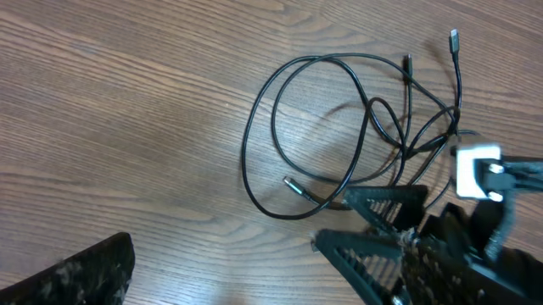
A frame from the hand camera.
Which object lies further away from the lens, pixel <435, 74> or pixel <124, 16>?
Pixel <435, 74>.
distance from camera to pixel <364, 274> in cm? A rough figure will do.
19 cm.
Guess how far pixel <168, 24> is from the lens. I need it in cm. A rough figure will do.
34 cm.
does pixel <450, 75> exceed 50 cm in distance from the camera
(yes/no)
No.
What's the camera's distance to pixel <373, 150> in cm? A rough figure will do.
38 cm.
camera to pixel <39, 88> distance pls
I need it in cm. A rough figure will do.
32 cm.
